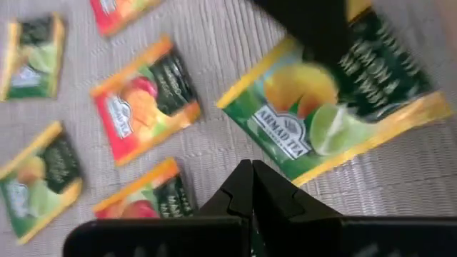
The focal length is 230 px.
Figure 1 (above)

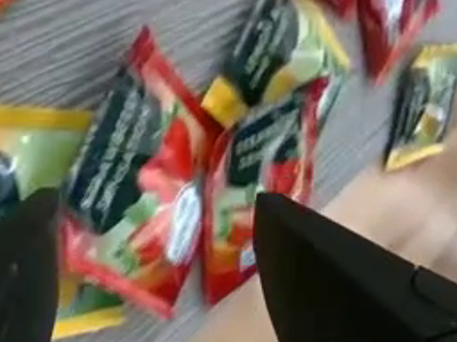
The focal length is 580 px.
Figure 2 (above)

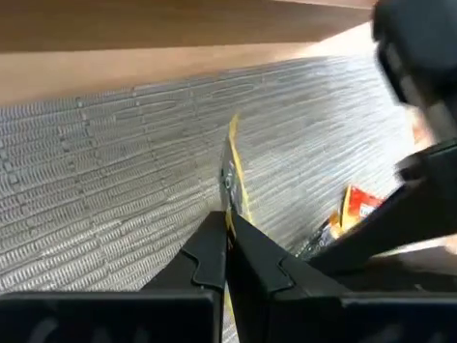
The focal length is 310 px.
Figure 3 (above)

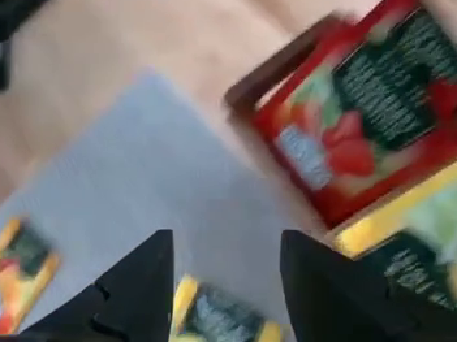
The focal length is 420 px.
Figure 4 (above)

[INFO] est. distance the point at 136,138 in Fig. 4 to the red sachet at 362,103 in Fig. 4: 0.18m
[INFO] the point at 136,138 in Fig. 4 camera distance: 0.30m
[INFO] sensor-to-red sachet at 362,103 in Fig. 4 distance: 0.18m
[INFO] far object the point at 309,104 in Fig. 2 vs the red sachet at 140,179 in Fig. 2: the point at 309,104 in Fig. 2
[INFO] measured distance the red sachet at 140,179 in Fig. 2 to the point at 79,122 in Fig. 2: 0.03m
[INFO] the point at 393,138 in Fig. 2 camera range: 0.33m
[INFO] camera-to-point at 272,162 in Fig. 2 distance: 0.23m
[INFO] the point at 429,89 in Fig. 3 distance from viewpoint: 0.13m
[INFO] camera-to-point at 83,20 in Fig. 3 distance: 0.10m
